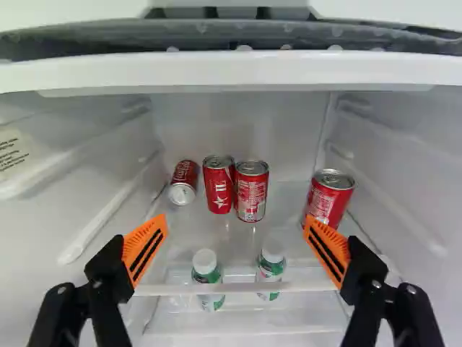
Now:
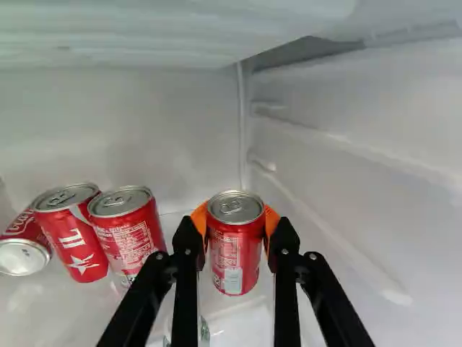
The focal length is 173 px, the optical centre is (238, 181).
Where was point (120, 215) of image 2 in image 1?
[256, 175]
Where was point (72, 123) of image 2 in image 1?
[208, 113]
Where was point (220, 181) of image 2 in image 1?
[297, 163]
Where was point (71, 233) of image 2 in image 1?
[222, 182]
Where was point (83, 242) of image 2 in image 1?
[225, 189]
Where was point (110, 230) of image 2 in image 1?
[249, 183]
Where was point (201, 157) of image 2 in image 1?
[286, 142]
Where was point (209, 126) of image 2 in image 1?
[298, 118]
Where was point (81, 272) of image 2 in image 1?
[219, 207]
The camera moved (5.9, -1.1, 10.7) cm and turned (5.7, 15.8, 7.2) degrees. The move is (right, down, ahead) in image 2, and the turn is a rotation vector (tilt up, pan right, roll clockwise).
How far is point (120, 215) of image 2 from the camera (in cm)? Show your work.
Same point in image 1: (256, 175)
Lens distortion: small
Without the rotation = (256, 175) rotated by (-5.7, -15.8, -7.2) degrees = (208, 193)
Parallax in x = 208 - 120 = 88 px
Pixels from centre = 208 - 238 = -30 px
Depth = (focal length * move right - pixels from centre * move ahead) / parallax = (173 * 5.9 - (-30) * 10.7) / 88 = (1020.7 - (-321)) / 88 = 1341.7 / 88 = 15.2 cm
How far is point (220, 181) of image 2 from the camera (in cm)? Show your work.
Same point in image 1: (297, 163)
Lens distortion: small
Without the rotation = (297, 163) rotated by (-5.7, -15.8, -7.2) degrees = (246, 177)
Parallax in x = 246 - 220 = 26 px
Pixels from centre = 246 - 238 = 8 px
Depth = (focal length * move right - pixels from centre * move ahead) / parallax = (173 * 5.9 - 8 * 10.7) / 26 = (1020.7 - 85.6) / 26 = 935.1 / 26 = 36.0 cm
